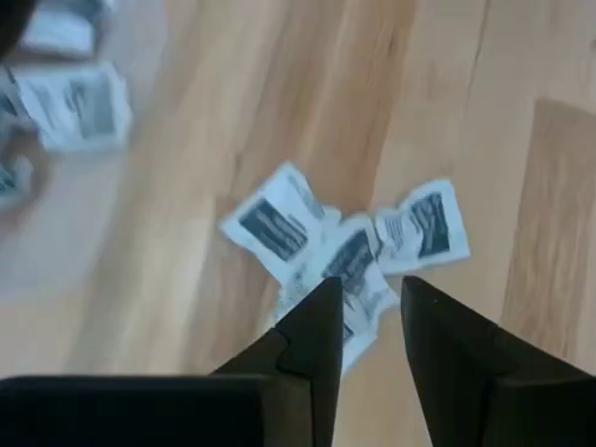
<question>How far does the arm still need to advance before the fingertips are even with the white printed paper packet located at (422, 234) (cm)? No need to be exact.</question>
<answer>11</answer>
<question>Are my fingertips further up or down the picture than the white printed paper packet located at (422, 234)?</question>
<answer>down</answer>
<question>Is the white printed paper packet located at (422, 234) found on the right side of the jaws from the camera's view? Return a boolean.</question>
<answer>true</answer>
